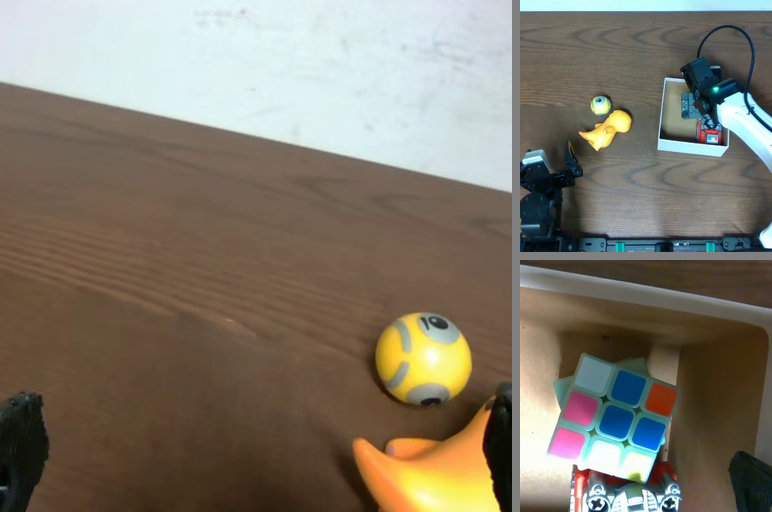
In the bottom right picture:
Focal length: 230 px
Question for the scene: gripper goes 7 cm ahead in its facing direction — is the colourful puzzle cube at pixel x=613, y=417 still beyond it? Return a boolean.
False
